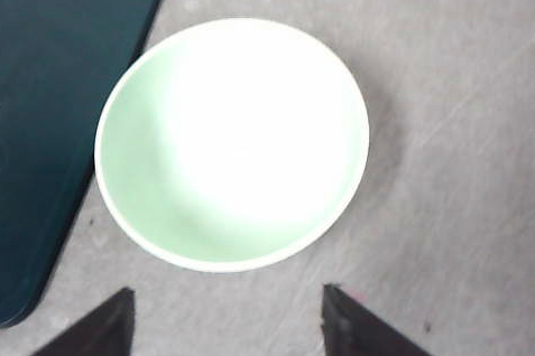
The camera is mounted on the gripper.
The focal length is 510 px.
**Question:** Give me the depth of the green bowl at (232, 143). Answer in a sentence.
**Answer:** Relative to the camera, the green bowl at (232, 143) sits at a depth of 312mm.

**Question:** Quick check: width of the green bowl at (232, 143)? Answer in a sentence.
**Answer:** The real width of the green bowl at (232, 143) is roughly 136mm.

